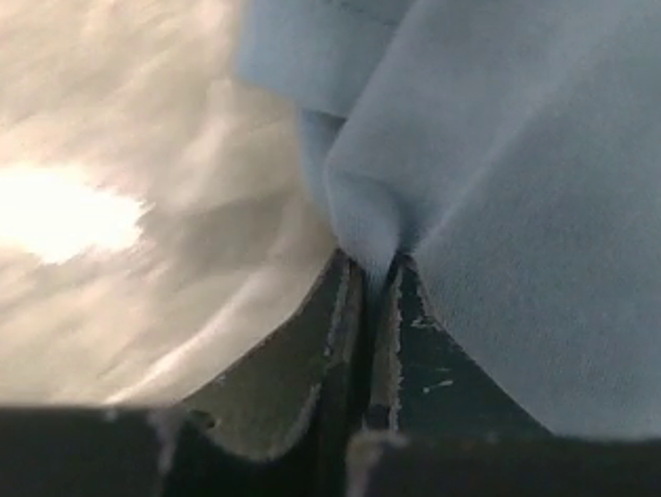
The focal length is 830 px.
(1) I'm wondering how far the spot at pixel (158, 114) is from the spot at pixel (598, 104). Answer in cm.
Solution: 7.5 cm
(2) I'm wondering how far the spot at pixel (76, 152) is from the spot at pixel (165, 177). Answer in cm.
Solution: 1.5 cm
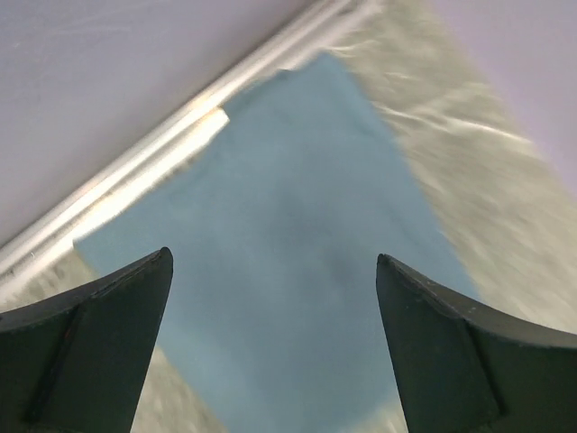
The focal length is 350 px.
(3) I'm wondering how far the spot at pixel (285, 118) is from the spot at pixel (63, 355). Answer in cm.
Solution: 27.7 cm
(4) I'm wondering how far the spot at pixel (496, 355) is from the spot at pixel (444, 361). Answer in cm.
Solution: 2.3 cm
